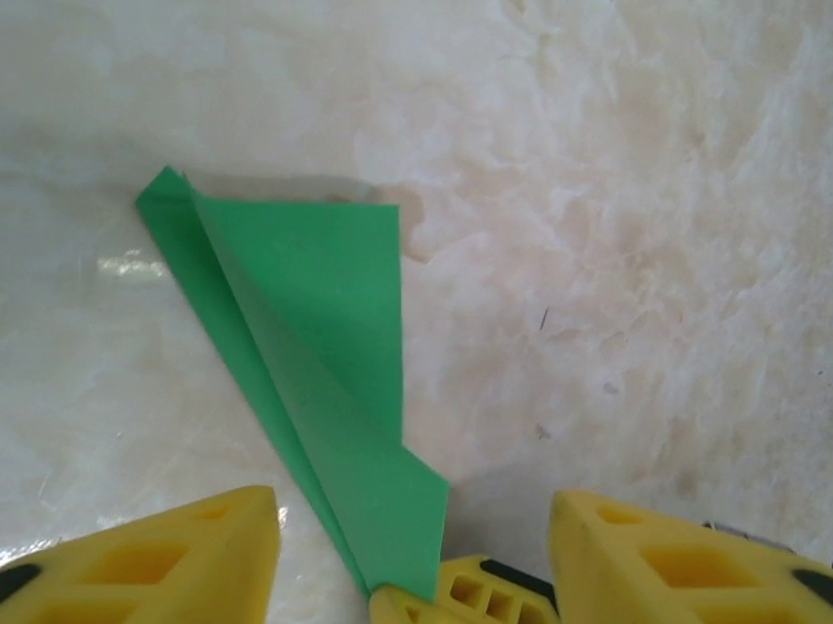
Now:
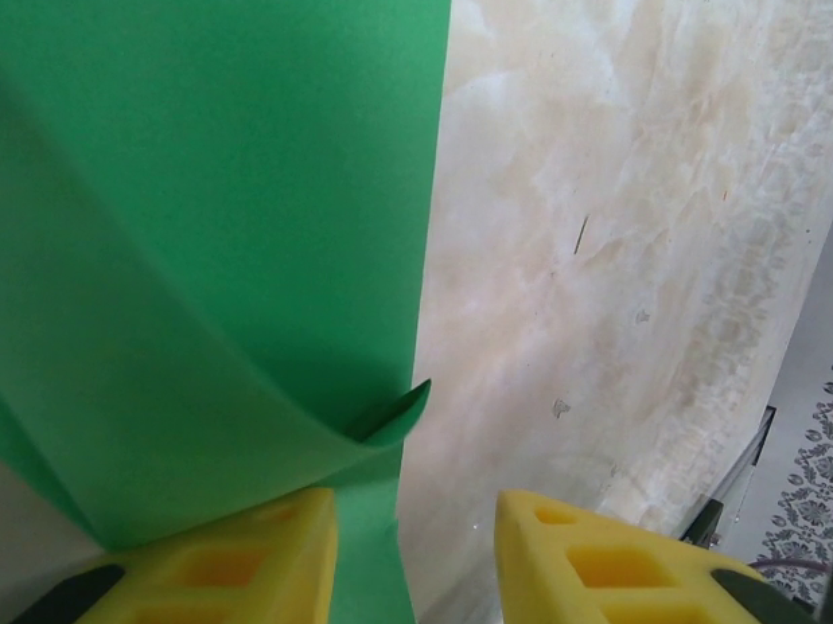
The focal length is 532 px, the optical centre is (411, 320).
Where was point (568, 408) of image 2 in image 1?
[549, 435]
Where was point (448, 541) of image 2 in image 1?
[459, 491]
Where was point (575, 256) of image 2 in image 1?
[541, 331]
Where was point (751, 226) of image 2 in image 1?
[725, 349]
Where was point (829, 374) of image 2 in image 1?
out of view
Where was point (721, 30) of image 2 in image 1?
[643, 216]
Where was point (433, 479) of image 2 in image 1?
[449, 439]
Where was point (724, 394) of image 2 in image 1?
[743, 505]
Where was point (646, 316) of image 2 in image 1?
[614, 390]
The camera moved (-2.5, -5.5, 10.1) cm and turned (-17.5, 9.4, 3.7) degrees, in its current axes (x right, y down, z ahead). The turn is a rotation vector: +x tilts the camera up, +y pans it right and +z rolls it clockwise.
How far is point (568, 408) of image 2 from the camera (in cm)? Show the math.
In image 1: (549, 435)
Lens distortion: small
Corrected for the turn = (549, 435) rotated by (17.5, -9.4, -3.7) degrees = (458, 264)
Parallax in y = 264 - 408 = -144 px
Pixels from centre = 264 - 320 = -56 px
Depth = (focal length * move down - pixels from centre * move ahead) / parallax = (532 * (-5.5) - (-56) * 10.1) / (-144) = (-2926 - (-565.6)) / (-144) = -2360.4 / (-144) = 16.4 cm
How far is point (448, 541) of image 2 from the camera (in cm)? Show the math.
In image 1: (459, 491)
Lens distortion: small
Corrected for the turn = (459, 491) rotated by (17.5, -9.4, -3.7) degrees = (376, 322)
Parallax in y = 322 - 541 = -219 px
Pixels from centre = 322 - 320 = 2 px
Depth = (focal length * move down - pixels from centre * move ahead) / parallax = (532 * (-5.5) - 2 * 10.1) / (-219) = (-2926 - 20.2) / (-219) = -2946.2 / (-219) = 13.5 cm
